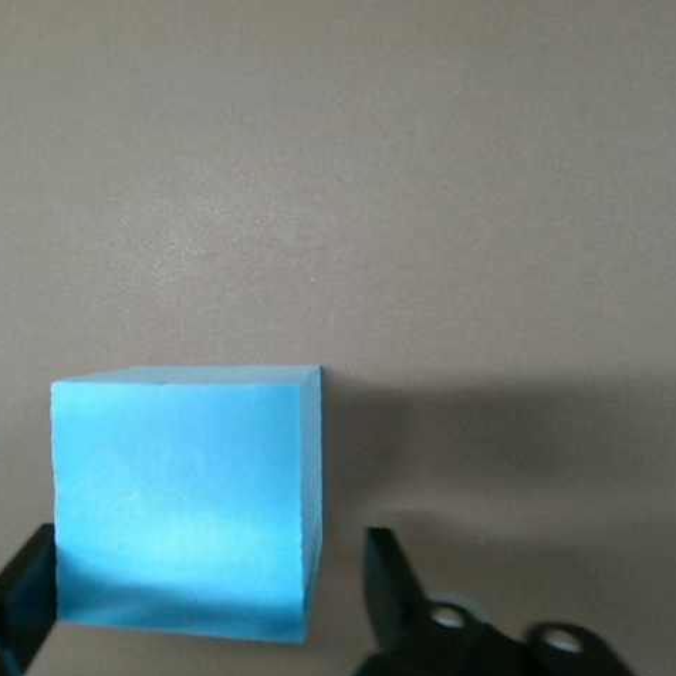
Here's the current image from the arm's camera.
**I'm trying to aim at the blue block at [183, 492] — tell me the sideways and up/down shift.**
6 millimetres left; 31 millimetres up

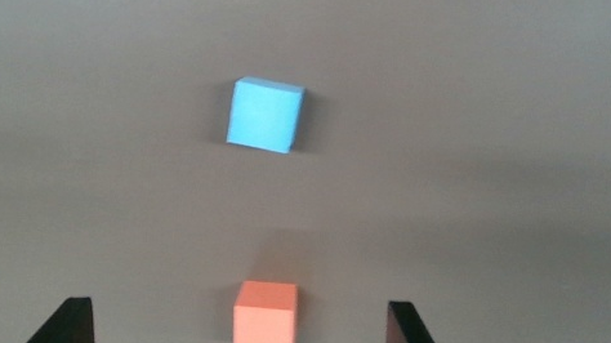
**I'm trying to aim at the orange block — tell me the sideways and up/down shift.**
2 millimetres right; 180 millimetres down

